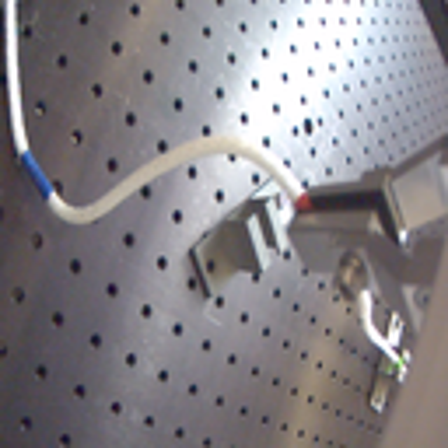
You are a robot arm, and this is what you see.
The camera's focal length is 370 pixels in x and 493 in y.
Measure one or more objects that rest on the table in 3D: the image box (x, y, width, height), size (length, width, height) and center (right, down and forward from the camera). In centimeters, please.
1. metal bracket: [189, 182, 101, 116], [8.2, 3.0, 2.9], [2.0, 0.6, 25.3] cm

